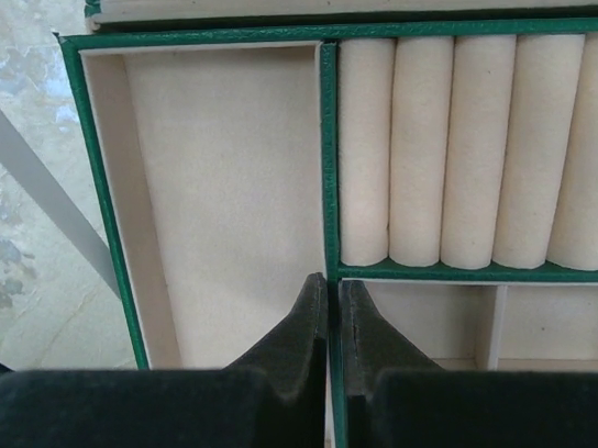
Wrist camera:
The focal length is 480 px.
Q1. When you look at this photo, can you tell me which of the two, pixel (104,185) or pixel (323,45), is positioned farther away from the camera that took it?
A1. pixel (104,185)

Q2. What's the z-distance of pixel (407,99) from the camera in inches?
A2. 5

Q3. What depth does the camera see the green divider wall @ (332,164) at in inches?
A3. 5

Q4. Find the distance between the green divider wall @ (332,164) and pixel (572,212). In inches, please.
A4. 3

Q5. Identify whichever of pixel (506,163) and pixel (279,281) lies farther from the camera.
A5. pixel (279,281)

